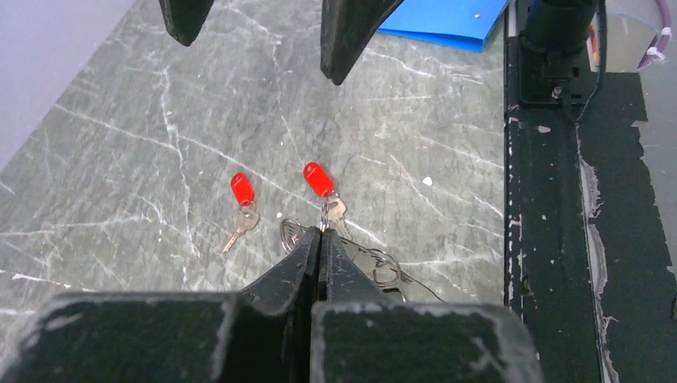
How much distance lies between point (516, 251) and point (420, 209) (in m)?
0.092

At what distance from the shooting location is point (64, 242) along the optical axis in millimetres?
424

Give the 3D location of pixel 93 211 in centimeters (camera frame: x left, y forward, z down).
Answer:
(31.4, 43.9, 2.2)

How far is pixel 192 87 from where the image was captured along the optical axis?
0.523 metres

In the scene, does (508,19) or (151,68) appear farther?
(151,68)

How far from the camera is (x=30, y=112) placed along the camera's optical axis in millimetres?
559

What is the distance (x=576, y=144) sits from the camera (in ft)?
1.096

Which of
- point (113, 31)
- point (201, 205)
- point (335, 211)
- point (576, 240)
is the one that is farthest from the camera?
point (113, 31)

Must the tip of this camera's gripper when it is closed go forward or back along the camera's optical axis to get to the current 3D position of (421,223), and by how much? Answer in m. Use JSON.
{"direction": "forward", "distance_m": 0.184}

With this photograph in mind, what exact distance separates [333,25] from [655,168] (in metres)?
0.342

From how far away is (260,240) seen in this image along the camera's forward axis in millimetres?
362

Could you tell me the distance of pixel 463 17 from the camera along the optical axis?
438mm

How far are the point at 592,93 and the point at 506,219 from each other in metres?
0.169

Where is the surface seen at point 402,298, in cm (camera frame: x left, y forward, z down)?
(-5.7, 30.0, 9.1)

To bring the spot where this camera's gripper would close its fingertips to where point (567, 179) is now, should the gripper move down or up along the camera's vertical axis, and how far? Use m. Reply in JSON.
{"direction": "up", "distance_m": 0.030}

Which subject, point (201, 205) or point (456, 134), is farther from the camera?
point (201, 205)

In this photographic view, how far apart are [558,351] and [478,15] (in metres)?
0.385

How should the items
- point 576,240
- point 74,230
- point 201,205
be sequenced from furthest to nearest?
point 74,230 > point 201,205 > point 576,240

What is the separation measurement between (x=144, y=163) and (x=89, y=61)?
0.335 m

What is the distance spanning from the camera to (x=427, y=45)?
45.3 cm

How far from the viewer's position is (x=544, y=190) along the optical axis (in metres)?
0.320

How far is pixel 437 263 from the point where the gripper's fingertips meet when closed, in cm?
19.3

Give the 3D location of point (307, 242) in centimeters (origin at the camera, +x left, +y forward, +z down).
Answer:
(1.0, 12.0, 1.7)

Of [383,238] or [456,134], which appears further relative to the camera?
[456,134]

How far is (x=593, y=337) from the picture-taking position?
0.255 meters

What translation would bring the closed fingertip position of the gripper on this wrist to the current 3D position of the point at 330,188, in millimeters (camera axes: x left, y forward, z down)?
(2, 219, -23)

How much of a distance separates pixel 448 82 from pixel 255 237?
0.288m
